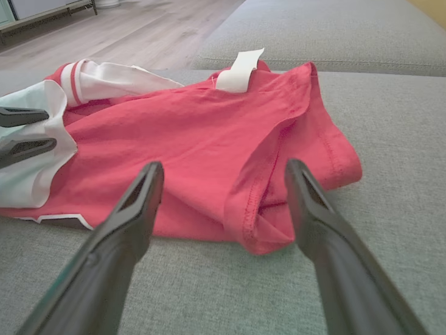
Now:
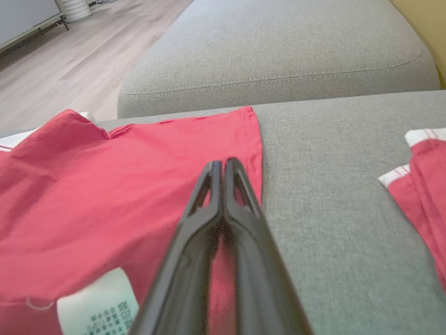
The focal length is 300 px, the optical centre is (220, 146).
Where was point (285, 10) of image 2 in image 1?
[347, 13]
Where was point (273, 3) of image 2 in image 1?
[334, 7]
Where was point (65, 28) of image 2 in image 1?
[93, 12]
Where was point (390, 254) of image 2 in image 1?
out of view
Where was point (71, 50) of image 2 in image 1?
[101, 32]
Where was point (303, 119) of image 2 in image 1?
[395, 79]
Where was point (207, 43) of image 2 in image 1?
[280, 27]
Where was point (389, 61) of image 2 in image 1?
[444, 61]
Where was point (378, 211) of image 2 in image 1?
out of view
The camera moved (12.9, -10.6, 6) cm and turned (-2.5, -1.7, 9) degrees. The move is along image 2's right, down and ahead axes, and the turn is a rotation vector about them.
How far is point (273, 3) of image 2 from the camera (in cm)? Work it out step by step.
Match in image 1: (334, 7)
Lens distortion: small
With the camera's turn undone = (334, 7) rotated by (2.5, 1.7, -9) degrees = (322, -28)
Shift in x = 322 - 273 = 49 px
Pixels from centre = 322 - 220 = 102 px
Depth = (focal length * move right - pixels from centre * move ahead) / shift = (300 * 12.9 - 102 * 6) / 49 = (3870 - 612) / 49 = 3258 / 49 = 66.5 cm
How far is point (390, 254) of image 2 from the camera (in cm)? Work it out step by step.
Match in image 1: out of view, so can't triangulate
Estimated depth ≈ 16.7 cm
